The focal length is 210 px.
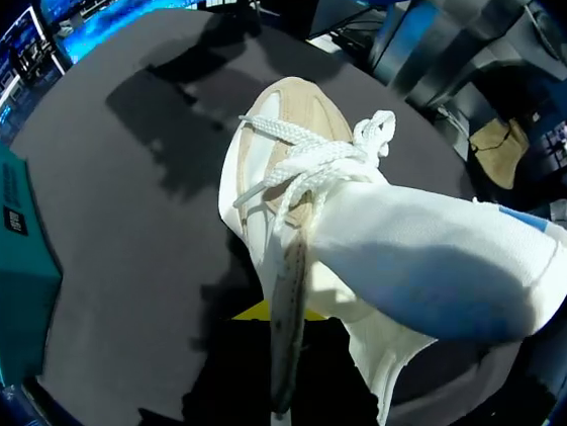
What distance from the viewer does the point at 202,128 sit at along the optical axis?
25.5 cm

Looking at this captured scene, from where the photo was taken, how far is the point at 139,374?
0.161 meters

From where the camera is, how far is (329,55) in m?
0.336

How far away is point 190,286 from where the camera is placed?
0.204 meters

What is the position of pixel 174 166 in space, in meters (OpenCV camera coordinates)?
(-0.135, -0.058, 0.237)

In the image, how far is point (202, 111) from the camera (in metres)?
0.262

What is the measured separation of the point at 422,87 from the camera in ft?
1.660

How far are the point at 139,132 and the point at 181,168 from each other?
0.105m

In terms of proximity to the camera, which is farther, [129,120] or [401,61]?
[401,61]

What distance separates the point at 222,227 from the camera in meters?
0.225

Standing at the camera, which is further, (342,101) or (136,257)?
(342,101)

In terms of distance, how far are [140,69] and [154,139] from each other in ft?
0.701

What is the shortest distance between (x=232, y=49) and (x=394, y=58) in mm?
523

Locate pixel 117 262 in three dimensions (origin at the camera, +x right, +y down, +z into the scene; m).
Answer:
(-0.201, 0.057, 0.196)

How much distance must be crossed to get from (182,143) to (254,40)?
27.4cm

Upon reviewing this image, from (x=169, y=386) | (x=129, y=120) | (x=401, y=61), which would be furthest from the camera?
(x=401, y=61)

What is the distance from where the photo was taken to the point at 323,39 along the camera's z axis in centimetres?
70.4
